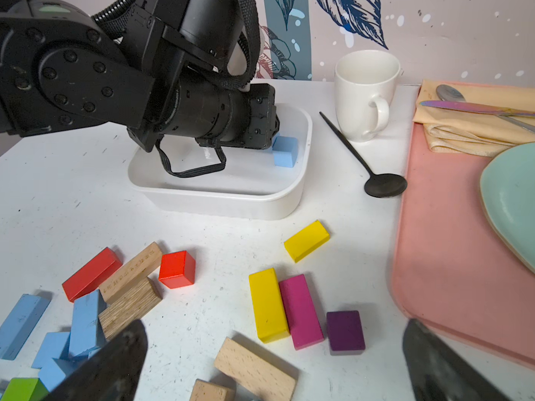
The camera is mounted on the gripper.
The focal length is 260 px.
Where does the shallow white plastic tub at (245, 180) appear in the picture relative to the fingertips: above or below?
Above.
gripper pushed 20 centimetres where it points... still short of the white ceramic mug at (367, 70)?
Yes.
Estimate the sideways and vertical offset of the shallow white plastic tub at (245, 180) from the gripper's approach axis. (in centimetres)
4.7 centimetres left; 7.6 centimetres down.
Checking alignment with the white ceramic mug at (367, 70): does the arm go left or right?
Right.
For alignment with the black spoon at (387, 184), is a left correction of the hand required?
No.
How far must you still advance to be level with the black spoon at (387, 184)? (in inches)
Approx. 9.0 inches.
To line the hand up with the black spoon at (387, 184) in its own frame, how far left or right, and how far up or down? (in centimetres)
13.9 centimetres right; 5.5 centimetres down.
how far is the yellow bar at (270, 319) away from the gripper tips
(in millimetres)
Approx. 160 millimetres.
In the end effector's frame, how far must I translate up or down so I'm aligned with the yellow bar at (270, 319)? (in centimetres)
12.4 centimetres down.
